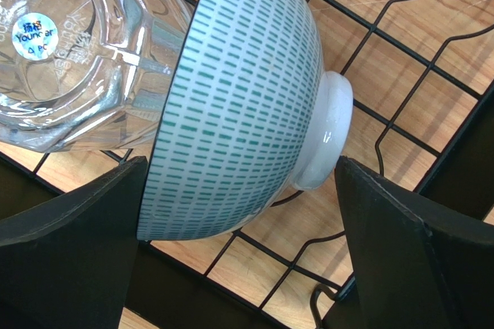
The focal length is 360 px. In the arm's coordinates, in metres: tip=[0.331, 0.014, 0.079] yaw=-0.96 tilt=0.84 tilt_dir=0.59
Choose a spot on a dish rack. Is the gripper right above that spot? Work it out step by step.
Dish rack: pixel (480, 152)
Going straight down, the gripper lands at: (241, 167)
Offset right in the image: about 0.112 m
Offset up in the image: about 0.002 m
Image right, in the arm's axes = (cos(yaw), sin(yaw)) = (cos(-0.96), sin(-0.96)) = (0.574, -0.819)
Image up, in the arm's axes = (-sin(yaw), cos(yaw)) = (0.819, 0.574)
Move = offset right * image right + offset up * image up = 0.112 * (0.574, -0.819) + 0.002 * (0.819, 0.574) = (0.066, -0.091) m
New position = tip + move = (0.331, 0.014) + (0.066, -0.091) = (0.397, -0.077) m
Distance to move = sqrt(0.066^2 + (-0.091)^2) = 0.112 m
Lined up (within 0.02 m)? 0.112 >= 0.02, so no
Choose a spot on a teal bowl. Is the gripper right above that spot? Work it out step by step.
Teal bowl: pixel (243, 93)
Going straight down, the gripper lands at: (241, 167)
Offset right in the image: about 0.000 m
Offset up in the image: about 0.028 m
Image right, in the arm's axes = (cos(yaw), sin(yaw)) = (cos(-0.96), sin(-0.96)) = (0.574, -0.819)
Image up, in the arm's axes = (-sin(yaw), cos(yaw)) = (0.819, 0.574)
Move = offset right * image right + offset up * image up = 0.000 * (0.574, -0.819) + 0.028 * (0.819, 0.574) = (0.023, 0.016) m
New position = tip + move = (0.331, 0.014) + (0.023, 0.016) = (0.354, 0.030) m
Distance to move = sqrt(0.023^2 + 0.016^2) = 0.028 m
Lined up (within 0.02 m)? 0.028 >= 0.02, so no
